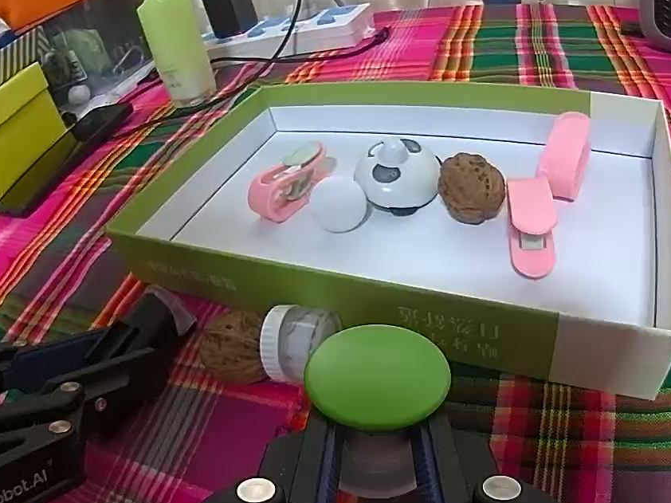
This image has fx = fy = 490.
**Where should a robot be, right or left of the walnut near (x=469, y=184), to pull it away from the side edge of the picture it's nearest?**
left

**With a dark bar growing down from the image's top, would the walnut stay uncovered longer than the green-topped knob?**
no

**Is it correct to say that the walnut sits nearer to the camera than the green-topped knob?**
no

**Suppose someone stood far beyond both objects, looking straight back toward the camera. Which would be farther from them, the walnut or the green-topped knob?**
the green-topped knob

